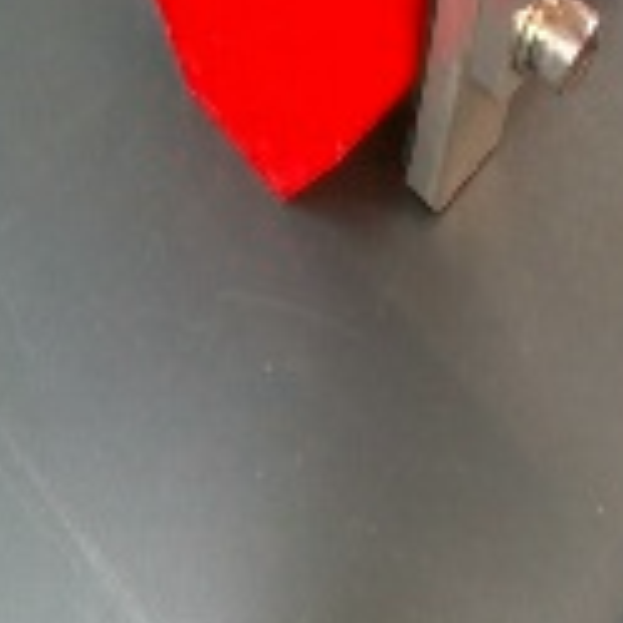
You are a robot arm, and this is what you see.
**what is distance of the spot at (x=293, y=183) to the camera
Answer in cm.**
Approximately 12.9 cm.

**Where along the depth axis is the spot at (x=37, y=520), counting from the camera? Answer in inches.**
Approximately 4.6 in.

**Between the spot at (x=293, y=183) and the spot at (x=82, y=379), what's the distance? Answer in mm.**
Approximately 41 mm.

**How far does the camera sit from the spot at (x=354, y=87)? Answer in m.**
Approximately 0.117 m.

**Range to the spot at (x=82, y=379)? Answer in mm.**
Approximately 124 mm.

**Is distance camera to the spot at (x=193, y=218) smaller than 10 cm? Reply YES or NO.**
NO.

